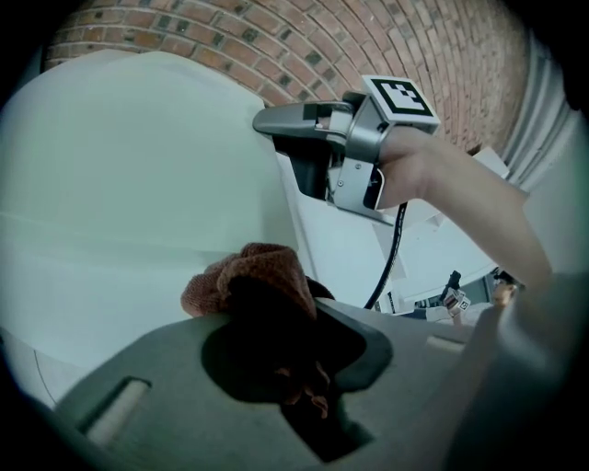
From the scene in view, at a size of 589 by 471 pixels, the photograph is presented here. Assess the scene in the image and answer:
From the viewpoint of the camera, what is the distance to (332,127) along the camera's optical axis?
0.352ft

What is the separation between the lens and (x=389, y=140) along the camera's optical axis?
85 millimetres

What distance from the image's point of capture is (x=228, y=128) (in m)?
0.121

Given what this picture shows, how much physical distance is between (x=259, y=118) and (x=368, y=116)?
0.109 m

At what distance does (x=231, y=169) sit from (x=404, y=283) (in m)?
1.341

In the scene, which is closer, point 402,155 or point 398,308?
point 402,155

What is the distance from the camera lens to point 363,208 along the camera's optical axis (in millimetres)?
110

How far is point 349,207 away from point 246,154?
0.378 feet

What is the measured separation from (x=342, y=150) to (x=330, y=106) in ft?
0.148

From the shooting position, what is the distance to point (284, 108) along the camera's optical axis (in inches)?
4.36

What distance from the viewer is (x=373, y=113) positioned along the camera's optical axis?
0.082 m

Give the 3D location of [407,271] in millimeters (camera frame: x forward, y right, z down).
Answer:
(909, 906, 311)

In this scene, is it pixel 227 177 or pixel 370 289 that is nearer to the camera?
pixel 227 177

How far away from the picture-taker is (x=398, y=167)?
95mm

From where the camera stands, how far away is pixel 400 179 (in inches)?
3.85

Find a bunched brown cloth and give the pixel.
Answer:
(254, 275)

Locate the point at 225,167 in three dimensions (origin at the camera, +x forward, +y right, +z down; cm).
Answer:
(11.5, -6.3, -6.1)

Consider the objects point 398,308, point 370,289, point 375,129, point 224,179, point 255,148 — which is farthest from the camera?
point 398,308
